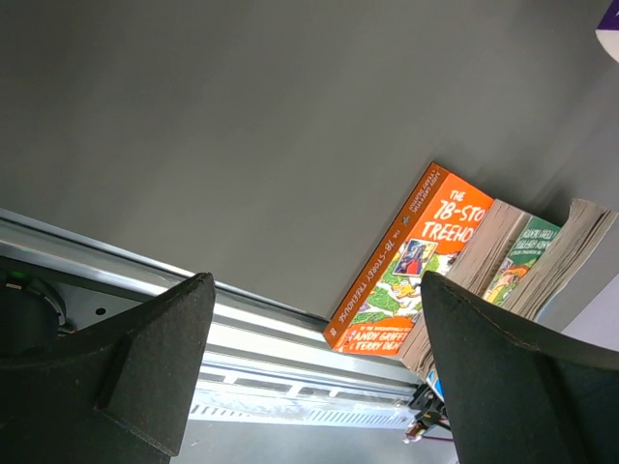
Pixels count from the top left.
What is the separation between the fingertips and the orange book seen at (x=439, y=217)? 217 millimeters, roughly.
